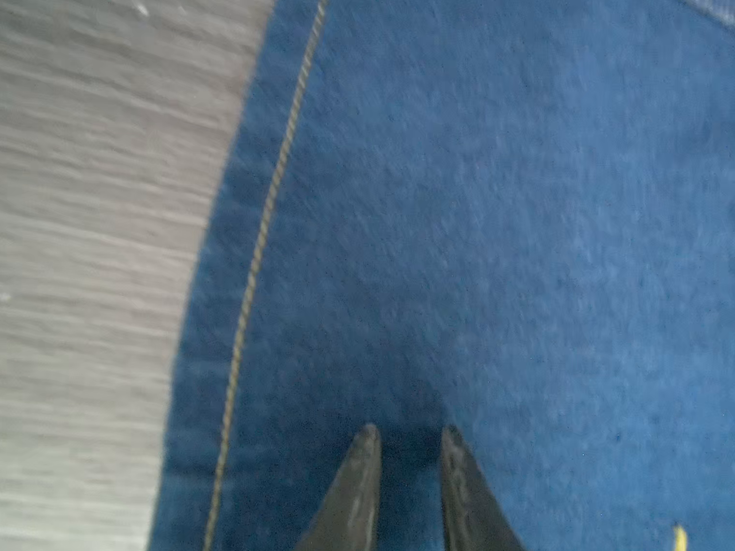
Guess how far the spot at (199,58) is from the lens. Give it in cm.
10.2 centimeters
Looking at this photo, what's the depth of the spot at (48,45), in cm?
9.9 centimeters
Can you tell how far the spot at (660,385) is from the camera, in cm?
10.1 centimeters
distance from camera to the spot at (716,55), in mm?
105 millimeters
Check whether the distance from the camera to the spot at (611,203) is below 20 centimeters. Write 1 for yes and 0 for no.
1
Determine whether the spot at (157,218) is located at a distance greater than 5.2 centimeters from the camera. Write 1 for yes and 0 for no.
1
